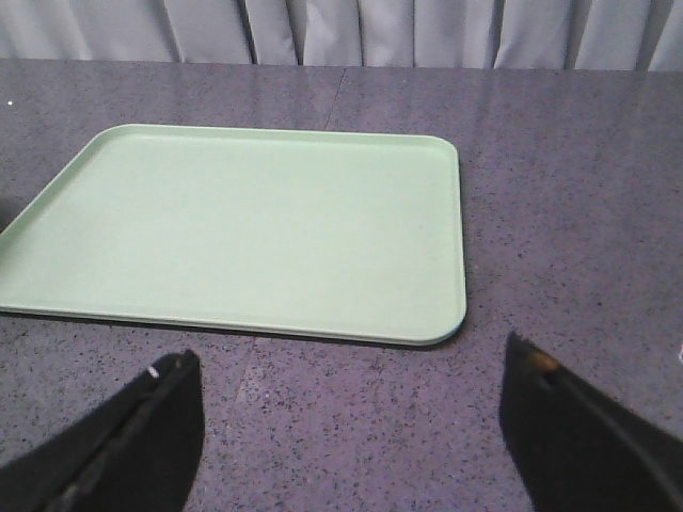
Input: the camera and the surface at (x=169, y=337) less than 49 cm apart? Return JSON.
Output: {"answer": true}
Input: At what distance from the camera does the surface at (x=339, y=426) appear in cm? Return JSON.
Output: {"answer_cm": 30.9}
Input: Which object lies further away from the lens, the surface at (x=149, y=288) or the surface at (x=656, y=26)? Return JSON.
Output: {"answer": "surface at (x=656, y=26)"}
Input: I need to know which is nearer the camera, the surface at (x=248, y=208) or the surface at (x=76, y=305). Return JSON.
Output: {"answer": "surface at (x=76, y=305)"}
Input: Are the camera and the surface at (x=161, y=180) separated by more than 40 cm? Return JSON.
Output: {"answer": true}
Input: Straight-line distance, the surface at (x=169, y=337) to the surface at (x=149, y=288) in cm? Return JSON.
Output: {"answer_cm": 5.0}
